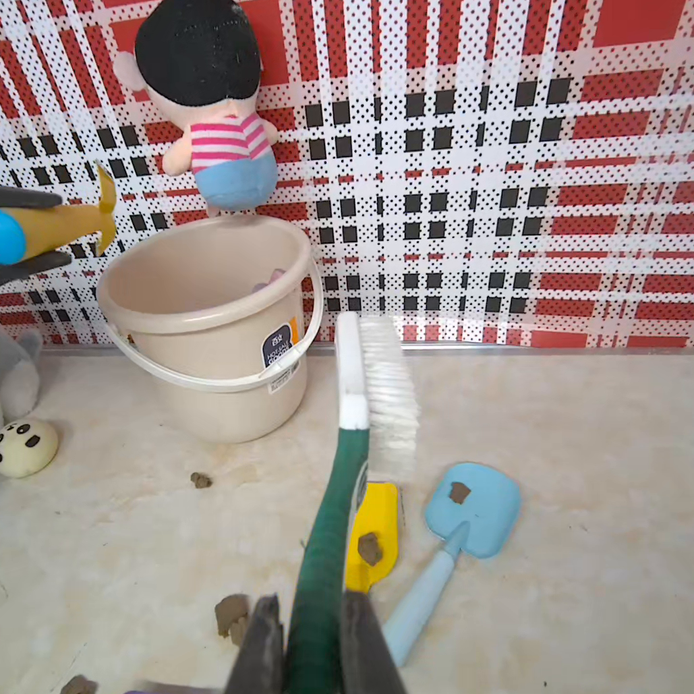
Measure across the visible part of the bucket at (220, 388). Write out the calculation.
Actual size: about 24.8 cm
Edge pixels: (187, 224), (260, 435)
Size in pixels = sqrt((260 - 187)^2 + (435 - 224)^2) = 223 px
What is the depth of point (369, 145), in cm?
51.8
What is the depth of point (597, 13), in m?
0.41
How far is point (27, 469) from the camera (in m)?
0.52
